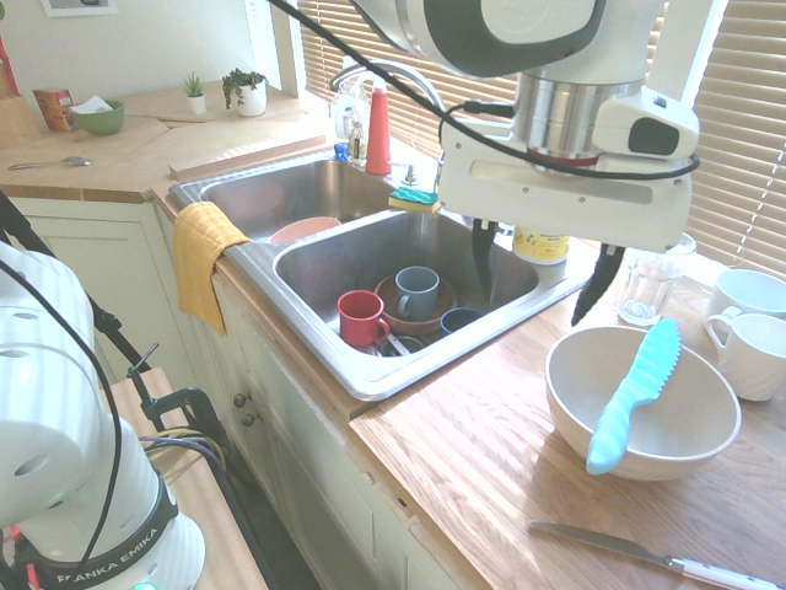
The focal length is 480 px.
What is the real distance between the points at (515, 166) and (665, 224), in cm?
12.0
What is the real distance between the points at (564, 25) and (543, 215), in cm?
15.9
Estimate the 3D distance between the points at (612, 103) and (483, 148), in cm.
10.3
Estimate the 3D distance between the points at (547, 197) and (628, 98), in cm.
9.2
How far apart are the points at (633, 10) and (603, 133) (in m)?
0.072
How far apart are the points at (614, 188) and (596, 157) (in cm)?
2.9
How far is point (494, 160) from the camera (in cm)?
39.4
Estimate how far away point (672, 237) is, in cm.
36.2
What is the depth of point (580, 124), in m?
0.326
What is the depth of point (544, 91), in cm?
32.6
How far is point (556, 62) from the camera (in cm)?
30.9
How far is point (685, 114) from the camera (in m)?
0.327
